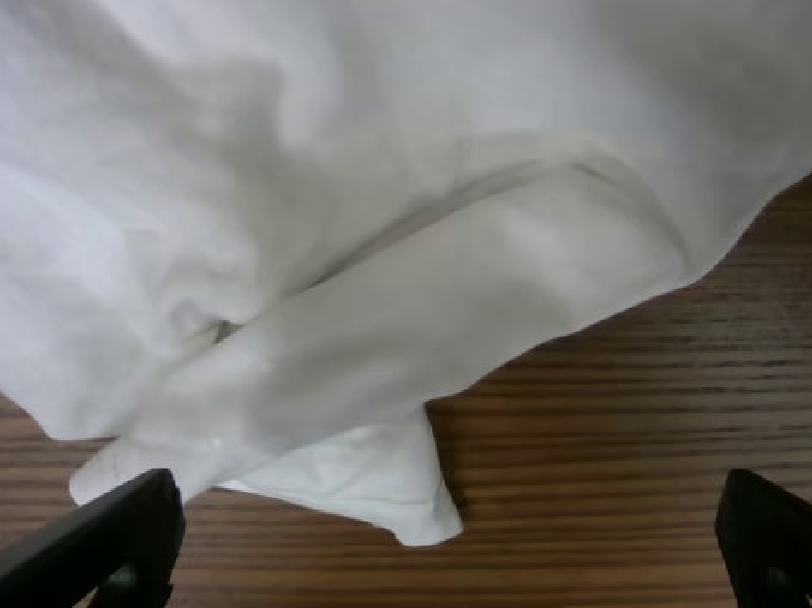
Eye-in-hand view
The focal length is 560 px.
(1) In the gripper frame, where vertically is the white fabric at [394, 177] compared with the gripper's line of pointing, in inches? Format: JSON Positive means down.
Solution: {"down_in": -1.6}
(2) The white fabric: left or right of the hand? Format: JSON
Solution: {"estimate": "left"}
